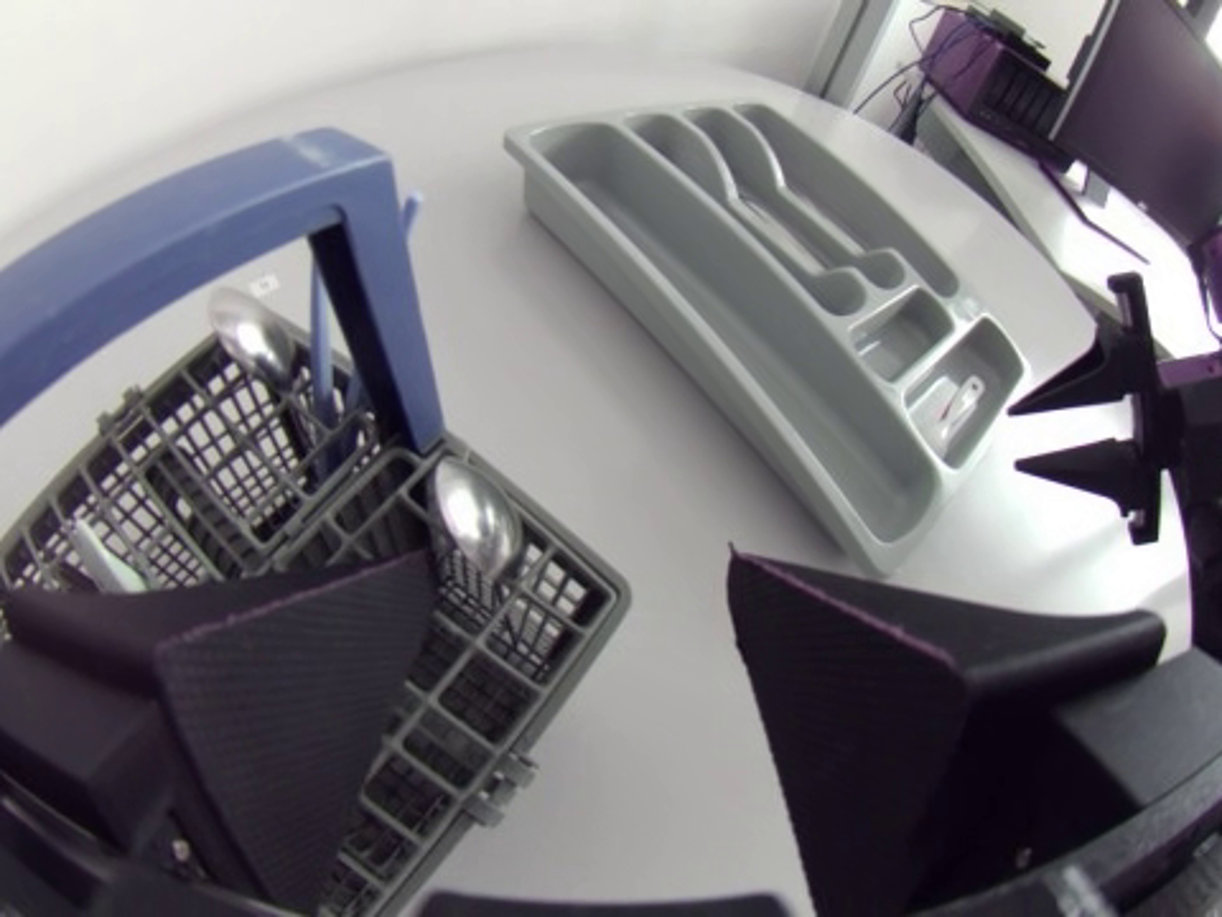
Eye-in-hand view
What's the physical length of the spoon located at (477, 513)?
2.9 centimetres
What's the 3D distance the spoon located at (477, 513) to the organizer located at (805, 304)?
26.1 centimetres
